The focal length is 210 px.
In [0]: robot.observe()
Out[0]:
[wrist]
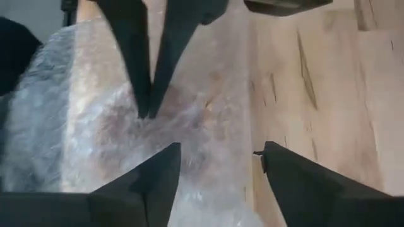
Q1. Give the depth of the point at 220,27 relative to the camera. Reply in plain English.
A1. Looks like 26.3 cm.

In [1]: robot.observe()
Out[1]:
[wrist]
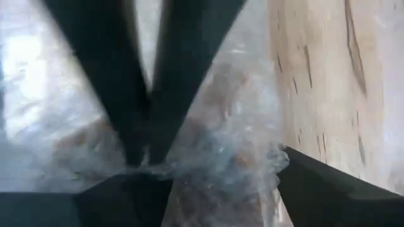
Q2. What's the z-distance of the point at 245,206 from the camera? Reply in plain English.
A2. Maybe 15.6 cm.

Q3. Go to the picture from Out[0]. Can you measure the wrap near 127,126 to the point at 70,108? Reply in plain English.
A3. roughly 8.4 cm

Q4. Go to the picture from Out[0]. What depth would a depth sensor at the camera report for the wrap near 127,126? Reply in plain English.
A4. The depth is 25.3 cm.

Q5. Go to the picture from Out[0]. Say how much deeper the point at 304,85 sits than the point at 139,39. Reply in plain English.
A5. Something like 12.5 cm.

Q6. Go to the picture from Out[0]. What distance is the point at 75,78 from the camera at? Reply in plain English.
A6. The point at 75,78 sits about 27.2 cm away.

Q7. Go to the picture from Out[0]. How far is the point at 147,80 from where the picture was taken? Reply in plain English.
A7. Maybe 12.7 cm.

